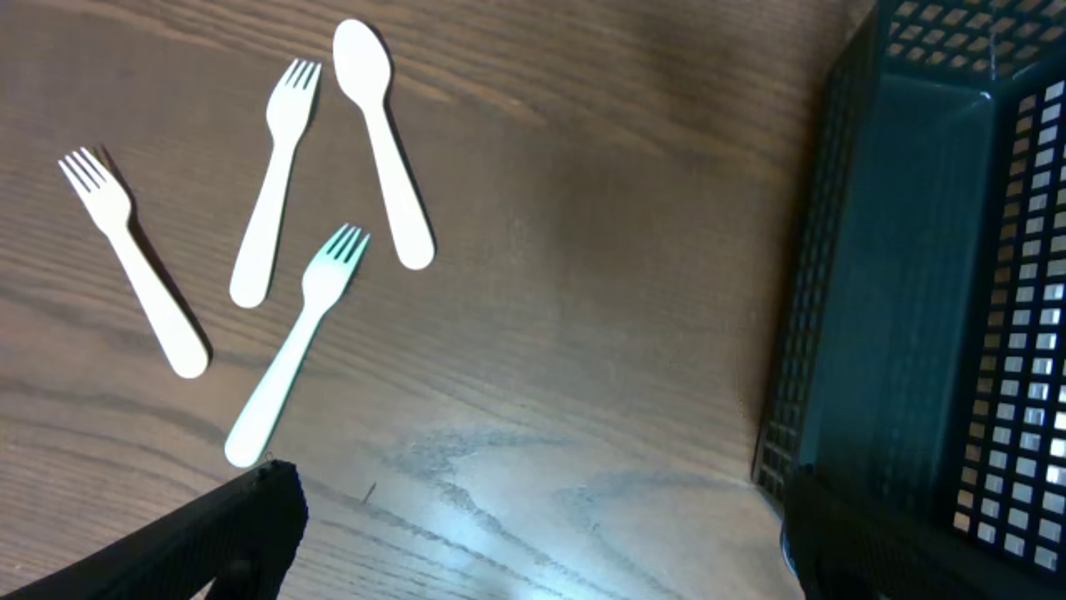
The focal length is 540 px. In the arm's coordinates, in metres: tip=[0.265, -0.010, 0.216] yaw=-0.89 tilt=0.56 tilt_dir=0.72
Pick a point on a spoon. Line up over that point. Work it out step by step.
Spoon: pixel (360, 59)
Where the gripper would land: (544, 396)
Gap right in the picture ≈ -0.116 m
Gap up in the picture ≈ 0.209 m
Picture right, in the arm's axes = (cos(yaw), sin(yaw)) = (cos(-0.89), sin(-0.89)) = (0.629, -0.777)
Picture up, in the arm's axes = (-sin(yaw), cos(yaw)) = (0.777, 0.629)
Move = gap right * picture right + gap up * picture up = -0.116 * (0.629, -0.777) + 0.209 * (0.777, 0.629) = (0.089, 0.222) m
Target = tip + move = (0.265, -0.010) + (0.089, 0.222) = (0.354, 0.212) m
Length of the move = sqrt(0.089^2 + 0.222^2) = 0.239 m
Lined up before the move (within 0.02 m)? 0.239 >= 0.02, so no
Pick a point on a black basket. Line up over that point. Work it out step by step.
Black basket: pixel (916, 402)
Where the gripper would land: (544, 396)
Gap right in the picture ≈ 0.213 m
Gap up in the picture ≈ -0.002 m
Picture right, in the arm's axes = (cos(yaw), sin(yaw)) = (cos(-0.89), sin(-0.89)) = (0.629, -0.777)
Picture up, in the arm's axes = (-sin(yaw), cos(yaw)) = (0.777, 0.629)
Move = gap right * picture right + gap up * picture up = 0.213 * (0.629, -0.777) + (-0.002) * (0.777, 0.629) = (0.132, -0.167) m
Target = tip + move = (0.265, -0.010) + (0.132, -0.167) = (0.397, -0.177) m
Length of the move = sqrt(0.132^2 + (-0.167)^2) = 0.213 m
Lined up before the move (within 0.02 m)? 0.213 >= 0.02, so no
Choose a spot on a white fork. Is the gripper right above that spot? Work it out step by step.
White fork: pixel (97, 189)
Where the gripper would land: (544, 396)
Gap right in the picture ≈ -0.285 m
Gap up in the picture ≈ 0.128 m
Picture right, in the arm's axes = (cos(yaw), sin(yaw)) = (cos(-0.89), sin(-0.89)) = (0.629, -0.777)
Picture up, in the arm's axes = (-sin(yaw), cos(yaw)) = (0.777, 0.629)
Move = gap right * picture right + gap up * picture up = -0.285 * (0.629, -0.777) + 0.128 * (0.777, 0.629) = (-0.080, 0.302) m
Target = tip + move = (0.265, -0.010) + (-0.080, 0.302) = (0.185, 0.292) m
Length of the move = sqrt((-0.080)^2 + 0.302^2) = 0.312 m
Lined up (within 0.02 m)? 0.312 >= 0.02, so no
